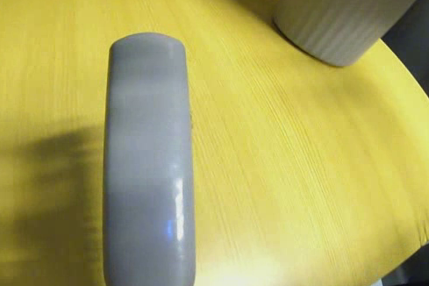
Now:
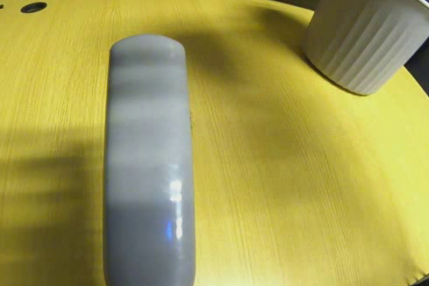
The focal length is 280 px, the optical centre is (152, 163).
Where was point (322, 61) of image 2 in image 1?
[297, 35]
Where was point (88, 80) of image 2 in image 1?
[47, 69]
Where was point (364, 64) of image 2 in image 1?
[341, 36]
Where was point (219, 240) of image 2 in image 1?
[203, 230]
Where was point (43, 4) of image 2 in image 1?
out of view
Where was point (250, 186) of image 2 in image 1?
[229, 169]
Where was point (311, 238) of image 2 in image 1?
[297, 218]
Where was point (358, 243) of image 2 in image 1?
[345, 219]
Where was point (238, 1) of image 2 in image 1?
out of view
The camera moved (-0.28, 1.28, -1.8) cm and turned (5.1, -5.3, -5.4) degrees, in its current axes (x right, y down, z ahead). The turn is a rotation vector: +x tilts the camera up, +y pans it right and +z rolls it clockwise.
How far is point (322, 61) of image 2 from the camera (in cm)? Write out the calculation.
In image 1: (297, 35)
Lens distortion: too large to triangulate
Depth by eye ≈ 39.9 cm
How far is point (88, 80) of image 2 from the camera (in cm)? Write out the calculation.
In image 1: (47, 69)
Lens distortion: too large to triangulate
Depth by eye ≈ 34.7 cm
